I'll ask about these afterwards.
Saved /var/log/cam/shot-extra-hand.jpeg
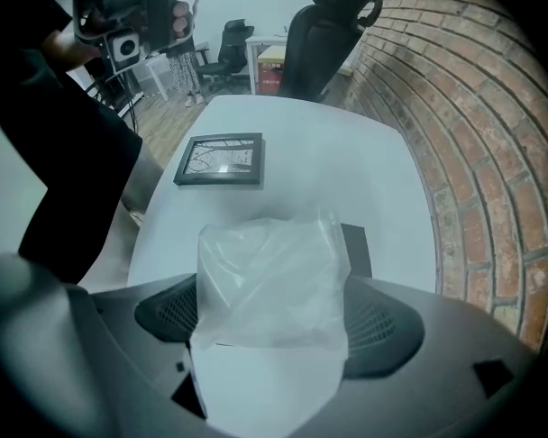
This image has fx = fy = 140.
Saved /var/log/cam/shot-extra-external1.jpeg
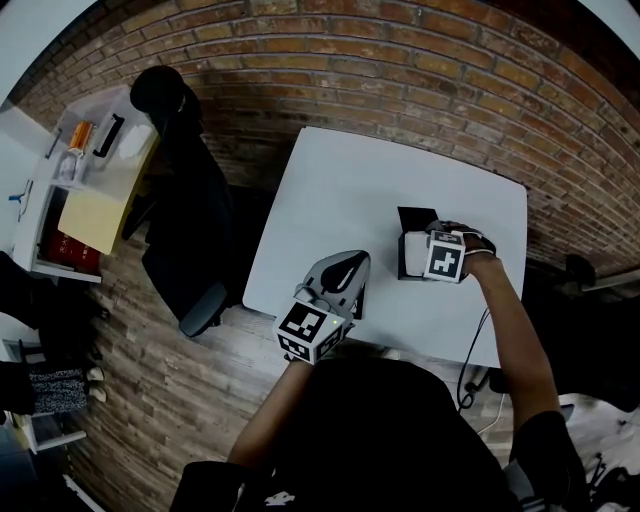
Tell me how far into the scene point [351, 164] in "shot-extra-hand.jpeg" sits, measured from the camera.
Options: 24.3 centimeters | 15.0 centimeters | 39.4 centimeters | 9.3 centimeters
24.3 centimeters
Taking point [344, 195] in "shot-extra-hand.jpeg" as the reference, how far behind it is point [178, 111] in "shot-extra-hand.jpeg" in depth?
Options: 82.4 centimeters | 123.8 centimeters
123.8 centimeters
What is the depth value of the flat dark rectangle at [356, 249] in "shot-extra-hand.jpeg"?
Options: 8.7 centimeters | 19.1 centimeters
19.1 centimeters
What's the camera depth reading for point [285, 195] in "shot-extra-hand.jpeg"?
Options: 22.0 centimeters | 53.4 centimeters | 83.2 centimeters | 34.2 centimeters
22.0 centimeters
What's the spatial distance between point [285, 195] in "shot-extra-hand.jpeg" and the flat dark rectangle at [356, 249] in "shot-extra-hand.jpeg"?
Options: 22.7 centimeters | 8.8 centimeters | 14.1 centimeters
14.1 centimeters
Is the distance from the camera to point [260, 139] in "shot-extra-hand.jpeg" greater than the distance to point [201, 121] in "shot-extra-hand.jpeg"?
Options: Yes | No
No
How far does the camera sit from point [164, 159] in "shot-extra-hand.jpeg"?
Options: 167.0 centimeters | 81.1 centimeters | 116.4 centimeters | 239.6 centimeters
116.4 centimeters
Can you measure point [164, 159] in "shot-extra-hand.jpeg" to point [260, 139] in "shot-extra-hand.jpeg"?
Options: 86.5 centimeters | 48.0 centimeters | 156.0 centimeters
156.0 centimeters
